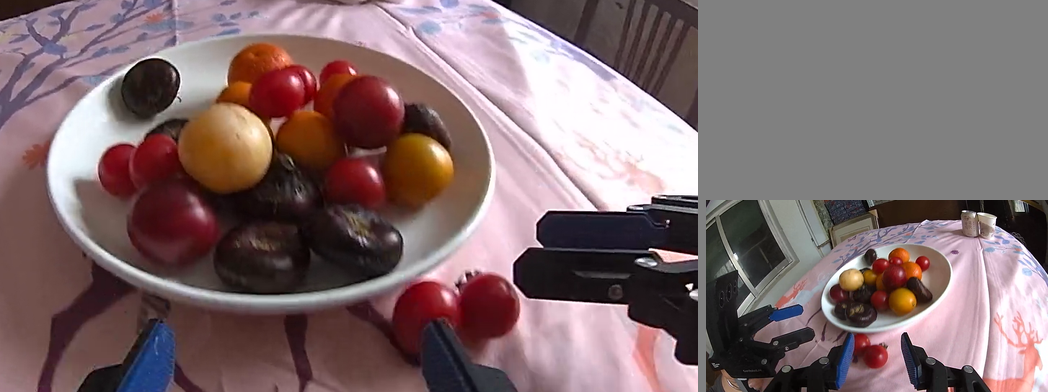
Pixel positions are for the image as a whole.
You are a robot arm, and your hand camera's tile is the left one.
> At what distance from the camera does the yellow fruit at x=224, y=148 appear? Answer in inches.
Roughly 7.2 in from the viewpoint.
> the yellow fruit at x=224, y=148, width
Answer in inches.
Around 1.6 in, I'd say.
> What's the depth of the wooden chair at x=648, y=45 in this frame? Answer in inches.
Close to 26.6 in.
